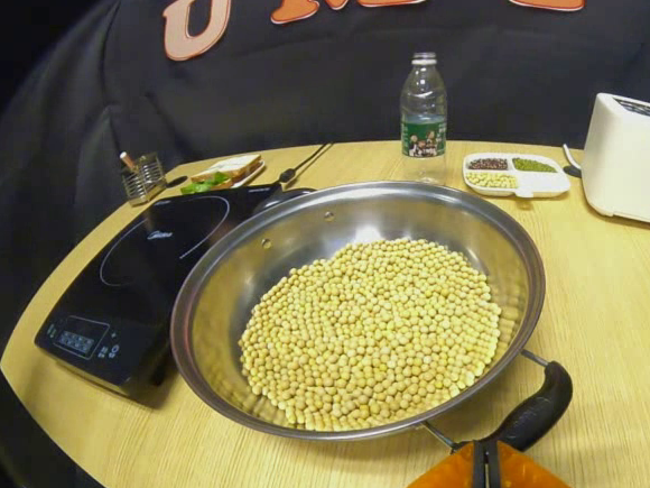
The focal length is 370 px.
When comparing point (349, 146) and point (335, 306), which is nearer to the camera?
point (335, 306)

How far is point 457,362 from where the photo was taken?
7.83 inches

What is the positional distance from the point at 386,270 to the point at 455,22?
0.636 meters

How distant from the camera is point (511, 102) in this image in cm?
62.2

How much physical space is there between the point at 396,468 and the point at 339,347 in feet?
0.332

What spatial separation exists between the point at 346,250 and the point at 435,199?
0.094 meters

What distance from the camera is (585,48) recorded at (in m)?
0.485

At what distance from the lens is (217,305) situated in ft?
0.917

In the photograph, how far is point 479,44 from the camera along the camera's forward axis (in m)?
0.585

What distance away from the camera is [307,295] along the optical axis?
0.295m

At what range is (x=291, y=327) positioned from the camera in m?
0.270

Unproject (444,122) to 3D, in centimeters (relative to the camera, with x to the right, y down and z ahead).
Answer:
(13.6, -17.9, 42.0)

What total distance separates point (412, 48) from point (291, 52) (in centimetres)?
27.3

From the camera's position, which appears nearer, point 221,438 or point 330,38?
point 221,438

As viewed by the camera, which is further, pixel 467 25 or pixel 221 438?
pixel 467 25

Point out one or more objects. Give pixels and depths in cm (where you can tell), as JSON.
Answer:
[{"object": "induction cooktop", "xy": [133, 284]}, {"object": "pot", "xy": [356, 309], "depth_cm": 26.8}, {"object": "white appliance", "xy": [640, 156], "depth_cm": 26.7}, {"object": "water bottle", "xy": [425, 112]}]

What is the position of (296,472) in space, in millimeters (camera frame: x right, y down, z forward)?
(-33, 147, 176)

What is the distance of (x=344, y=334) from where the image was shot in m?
0.251
